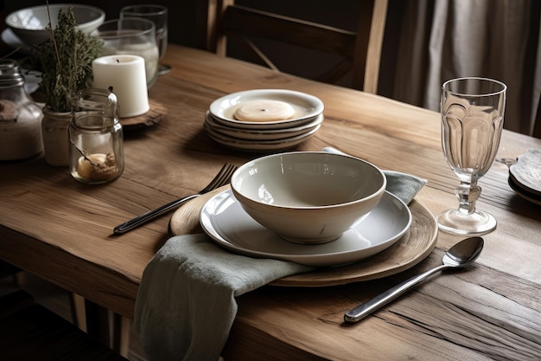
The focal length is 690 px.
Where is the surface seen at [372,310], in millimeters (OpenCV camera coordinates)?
(113, 145, 775)

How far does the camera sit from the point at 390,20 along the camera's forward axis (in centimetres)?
269

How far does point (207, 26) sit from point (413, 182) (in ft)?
3.71

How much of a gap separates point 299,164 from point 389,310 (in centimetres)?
28

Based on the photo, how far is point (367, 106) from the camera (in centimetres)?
153

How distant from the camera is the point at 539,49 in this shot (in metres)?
2.19

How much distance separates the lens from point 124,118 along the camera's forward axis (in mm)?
1355

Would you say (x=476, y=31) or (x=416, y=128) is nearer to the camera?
(x=416, y=128)

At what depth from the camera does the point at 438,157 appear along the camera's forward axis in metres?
1.25

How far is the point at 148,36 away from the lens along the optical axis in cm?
149

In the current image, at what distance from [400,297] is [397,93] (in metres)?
1.81

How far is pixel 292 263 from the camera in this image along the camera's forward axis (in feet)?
2.72

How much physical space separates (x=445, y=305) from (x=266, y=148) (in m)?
0.54

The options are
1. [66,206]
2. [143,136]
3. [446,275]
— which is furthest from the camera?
[143,136]

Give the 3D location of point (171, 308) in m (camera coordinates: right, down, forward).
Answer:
(-0.12, 0.15, 0.82)

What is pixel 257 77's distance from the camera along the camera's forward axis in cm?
170

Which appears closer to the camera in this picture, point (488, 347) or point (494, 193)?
point (488, 347)

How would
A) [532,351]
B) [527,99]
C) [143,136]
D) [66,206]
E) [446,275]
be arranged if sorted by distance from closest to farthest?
1. [532,351]
2. [446,275]
3. [66,206]
4. [143,136]
5. [527,99]

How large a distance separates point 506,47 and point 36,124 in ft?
5.27

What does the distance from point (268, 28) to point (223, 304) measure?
129 cm

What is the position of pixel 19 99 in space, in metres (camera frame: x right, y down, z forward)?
(-0.44, -0.14, 1.23)

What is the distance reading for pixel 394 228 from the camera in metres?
0.91

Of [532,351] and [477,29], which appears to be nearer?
[532,351]
